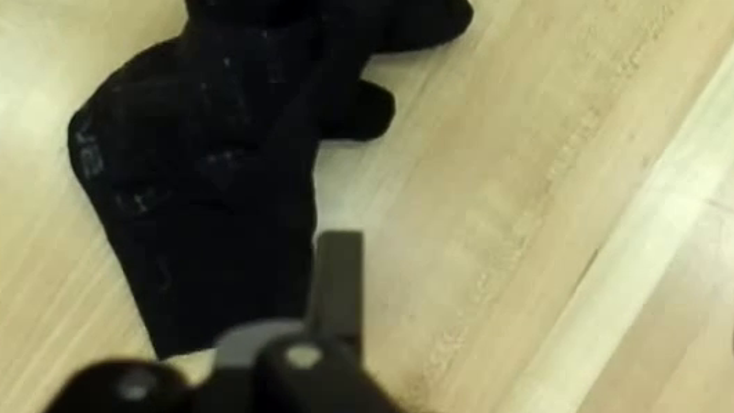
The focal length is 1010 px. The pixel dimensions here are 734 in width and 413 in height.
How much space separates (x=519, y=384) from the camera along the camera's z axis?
1.258 ft

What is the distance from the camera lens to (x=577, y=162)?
0.38 m

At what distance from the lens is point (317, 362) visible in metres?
0.12

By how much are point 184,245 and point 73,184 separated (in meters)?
0.05

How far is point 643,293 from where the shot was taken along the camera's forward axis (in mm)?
385

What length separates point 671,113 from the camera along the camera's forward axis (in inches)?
14.85

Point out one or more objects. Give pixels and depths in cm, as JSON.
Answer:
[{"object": "glove", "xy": [248, 100], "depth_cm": 30.2}]

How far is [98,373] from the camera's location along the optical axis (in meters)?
0.11

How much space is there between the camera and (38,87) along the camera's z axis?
1.131 ft

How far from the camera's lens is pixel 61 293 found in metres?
0.36

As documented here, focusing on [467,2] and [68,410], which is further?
[467,2]

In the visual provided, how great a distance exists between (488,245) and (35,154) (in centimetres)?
16.4

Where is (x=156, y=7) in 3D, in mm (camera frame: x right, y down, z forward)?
(-72, -68, 347)

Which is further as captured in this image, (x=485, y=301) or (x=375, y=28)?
(x=485, y=301)

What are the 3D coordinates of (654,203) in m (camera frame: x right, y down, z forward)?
(0.108, -0.001, 0.381)

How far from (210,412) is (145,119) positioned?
21.4cm

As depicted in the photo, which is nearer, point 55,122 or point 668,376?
point 55,122

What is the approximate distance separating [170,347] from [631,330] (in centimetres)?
17.2
